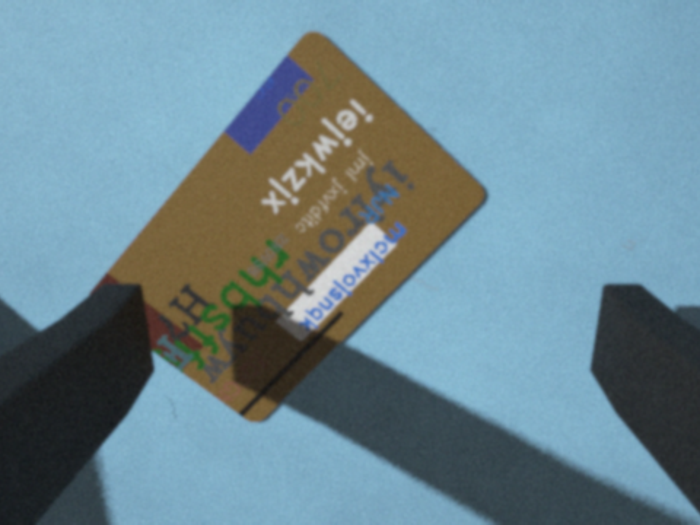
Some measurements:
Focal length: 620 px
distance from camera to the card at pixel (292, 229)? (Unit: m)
Roughly 0.148 meters.
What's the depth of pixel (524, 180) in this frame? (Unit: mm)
Approximately 142 millimeters.
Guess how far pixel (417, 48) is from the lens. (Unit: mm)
Somewhere near 134 millimeters.
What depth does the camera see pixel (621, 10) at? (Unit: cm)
Maybe 12.9 centimeters.
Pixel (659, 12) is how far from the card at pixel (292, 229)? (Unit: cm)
About 9.3 centimeters.
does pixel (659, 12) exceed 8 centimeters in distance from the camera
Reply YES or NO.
YES
